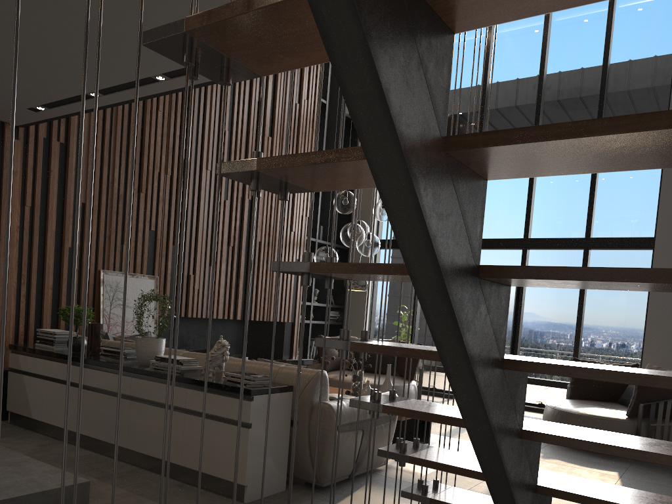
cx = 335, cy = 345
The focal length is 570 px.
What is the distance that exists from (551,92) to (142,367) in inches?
289

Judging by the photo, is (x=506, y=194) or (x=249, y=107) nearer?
(x=249, y=107)

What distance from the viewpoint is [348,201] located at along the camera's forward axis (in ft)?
18.9

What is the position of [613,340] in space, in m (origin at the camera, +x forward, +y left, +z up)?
(7.94, -3.83, 0.06)

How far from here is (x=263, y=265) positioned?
26.3 ft

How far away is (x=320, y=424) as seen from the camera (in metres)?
3.67

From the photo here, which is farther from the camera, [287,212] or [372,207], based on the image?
[372,207]

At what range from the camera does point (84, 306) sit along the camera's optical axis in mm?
1162

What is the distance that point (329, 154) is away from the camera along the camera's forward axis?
127cm

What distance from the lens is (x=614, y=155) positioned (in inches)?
41.7

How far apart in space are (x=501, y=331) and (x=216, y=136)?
6.44 m

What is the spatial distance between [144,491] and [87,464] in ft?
2.38

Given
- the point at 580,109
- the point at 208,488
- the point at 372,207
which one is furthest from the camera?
the point at 372,207

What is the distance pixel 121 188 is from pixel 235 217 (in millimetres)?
1716

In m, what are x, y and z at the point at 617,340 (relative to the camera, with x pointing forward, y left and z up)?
(7.90, -3.88, 0.06)

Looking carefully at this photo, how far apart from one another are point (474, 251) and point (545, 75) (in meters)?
8.48

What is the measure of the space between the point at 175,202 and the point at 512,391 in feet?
19.3

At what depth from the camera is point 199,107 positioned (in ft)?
22.4

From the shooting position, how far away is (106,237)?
5.99 metres

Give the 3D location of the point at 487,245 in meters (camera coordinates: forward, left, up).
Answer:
(8.83, -2.32, 1.54)

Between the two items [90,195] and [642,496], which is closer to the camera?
[90,195]

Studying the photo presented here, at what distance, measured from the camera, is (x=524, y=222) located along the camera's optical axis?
862cm

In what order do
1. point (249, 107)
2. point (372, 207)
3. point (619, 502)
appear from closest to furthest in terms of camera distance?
point (619, 502), point (249, 107), point (372, 207)
